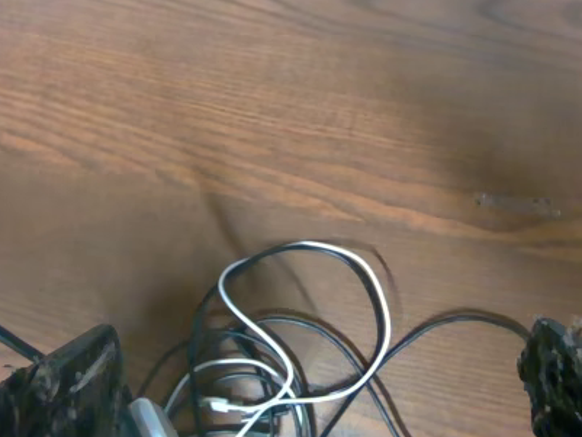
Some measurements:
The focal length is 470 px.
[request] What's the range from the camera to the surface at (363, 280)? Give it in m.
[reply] roughly 0.431 meters
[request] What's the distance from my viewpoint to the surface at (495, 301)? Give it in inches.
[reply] roughly 16.4 inches
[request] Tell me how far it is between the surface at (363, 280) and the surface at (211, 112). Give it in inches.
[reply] roughly 9.1 inches
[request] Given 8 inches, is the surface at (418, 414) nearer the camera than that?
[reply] no
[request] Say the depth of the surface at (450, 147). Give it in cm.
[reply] roughly 45.6 centimeters
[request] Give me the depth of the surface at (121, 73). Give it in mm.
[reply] roughly 510 millimeters
